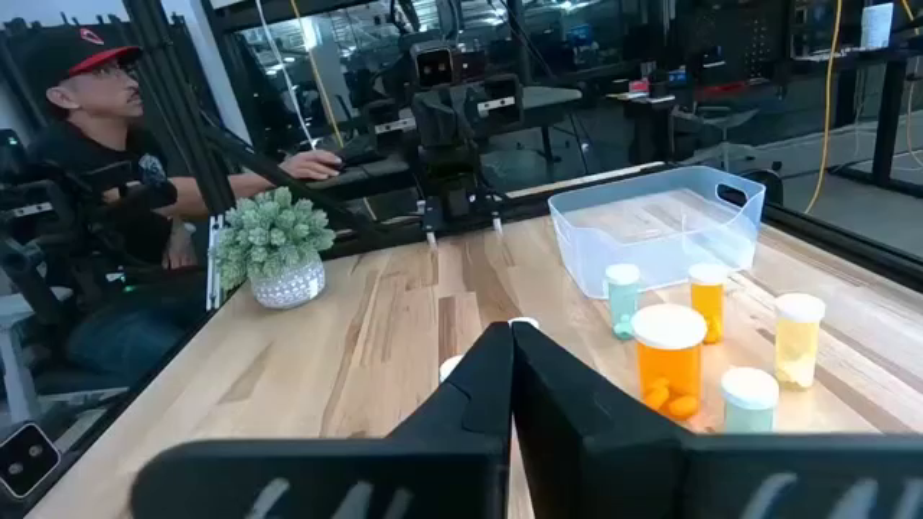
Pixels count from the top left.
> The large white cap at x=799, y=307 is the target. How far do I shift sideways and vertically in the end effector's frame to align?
Right 19.6 centimeters; down 7.7 centimeters.
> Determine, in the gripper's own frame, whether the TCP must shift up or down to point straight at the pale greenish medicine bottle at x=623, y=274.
Down.
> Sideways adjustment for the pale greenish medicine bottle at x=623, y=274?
Right 11.2 centimeters.
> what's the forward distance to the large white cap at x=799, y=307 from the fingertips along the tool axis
16.9 centimeters.
